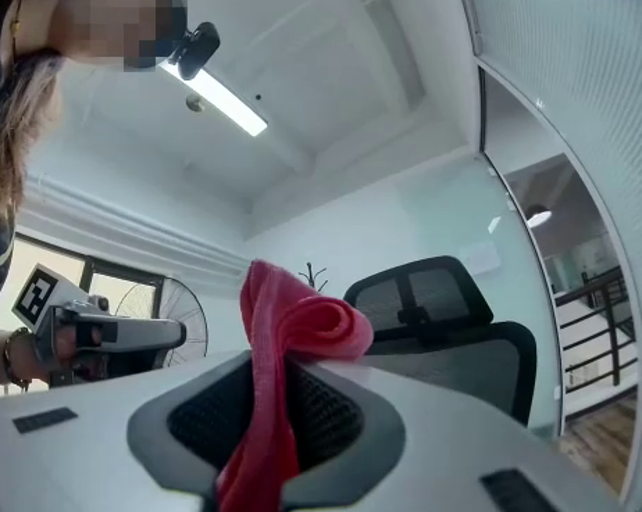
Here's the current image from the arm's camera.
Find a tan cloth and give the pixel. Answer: I'd need a view that shows the tan cloth, and this one doesn't.
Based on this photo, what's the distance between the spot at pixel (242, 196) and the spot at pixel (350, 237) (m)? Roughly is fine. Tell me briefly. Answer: Approximately 2.1 m.
